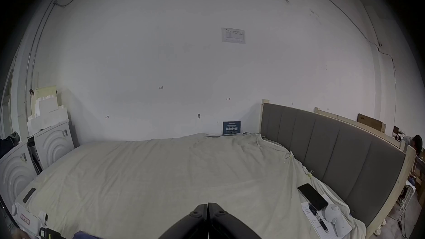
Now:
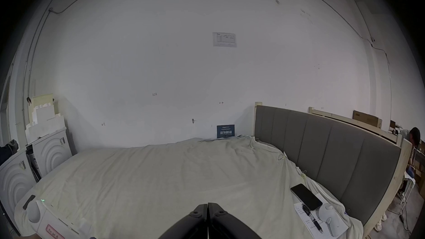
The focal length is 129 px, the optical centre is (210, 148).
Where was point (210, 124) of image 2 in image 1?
[215, 120]
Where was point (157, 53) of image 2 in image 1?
[164, 47]
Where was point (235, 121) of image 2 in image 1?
[241, 118]
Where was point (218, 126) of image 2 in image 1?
[224, 122]
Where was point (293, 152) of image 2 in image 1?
[300, 151]
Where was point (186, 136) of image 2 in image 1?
[191, 131]
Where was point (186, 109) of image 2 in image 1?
[192, 104]
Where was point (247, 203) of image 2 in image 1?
[255, 201]
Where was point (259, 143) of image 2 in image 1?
[265, 141]
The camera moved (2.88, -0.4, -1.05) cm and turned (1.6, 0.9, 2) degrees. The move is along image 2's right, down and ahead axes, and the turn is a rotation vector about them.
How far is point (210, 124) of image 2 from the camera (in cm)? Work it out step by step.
Match in image 1: (215, 120)
Lens distortion: small
With the camera's turn undone = (215, 120) rotated by (-1.6, -0.9, -2) degrees = (212, 124)
Parallax in x = 212 - 210 = 2 px, too small to triangulate
Depth by eye ≈ 122.8 cm
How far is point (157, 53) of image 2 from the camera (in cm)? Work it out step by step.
Match in image 1: (164, 47)
Lens distortion: too large to triangulate
Depth by eye ≈ 91.8 cm
